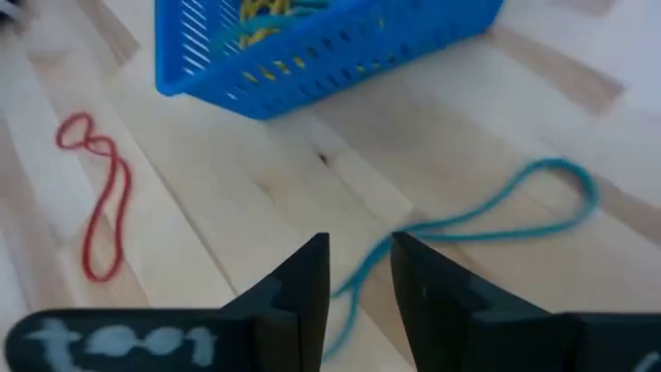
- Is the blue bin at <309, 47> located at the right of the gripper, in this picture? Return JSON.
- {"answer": false}
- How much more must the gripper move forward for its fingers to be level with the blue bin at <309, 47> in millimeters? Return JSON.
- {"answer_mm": 45}
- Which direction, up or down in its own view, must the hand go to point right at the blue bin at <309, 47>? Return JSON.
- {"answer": "up"}
